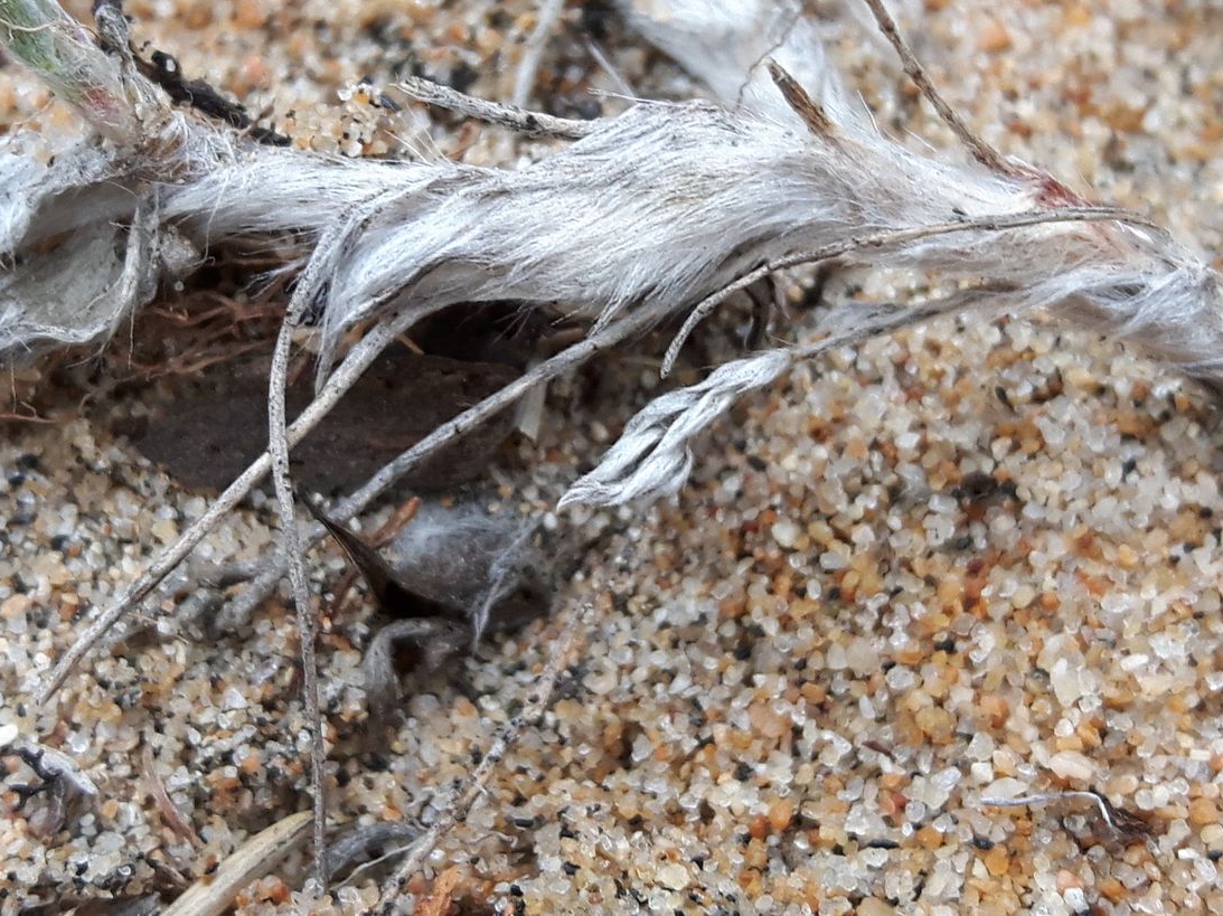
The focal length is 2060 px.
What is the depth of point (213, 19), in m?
0.13
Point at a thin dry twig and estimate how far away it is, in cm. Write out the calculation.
Location: (224, 503)
Edges: (39, 700), (403, 318)
Span in the image = sqrt((403 - 39)^2 + (700 - 318)^2) = 528 px
Actual span: about 2.6 cm
Depth = focal length * actual span / span in the image = 2060 * 2.6 / 528 = 10.1 cm
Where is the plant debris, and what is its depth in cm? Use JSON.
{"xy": [1101, 803], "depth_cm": 10.4}
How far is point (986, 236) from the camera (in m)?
0.11
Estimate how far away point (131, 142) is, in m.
0.11
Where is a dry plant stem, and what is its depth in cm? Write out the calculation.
Location: (894, 239)
Edges: (665, 352), (1148, 222)
Span in the image = sqrt((1148 - 665)^2 + (352 - 222)^2) = 500 px
Actual span: about 2.5 cm
Depth = focal length * actual span / span in the image = 2060 * 2.5 / 500 = 10.3 cm
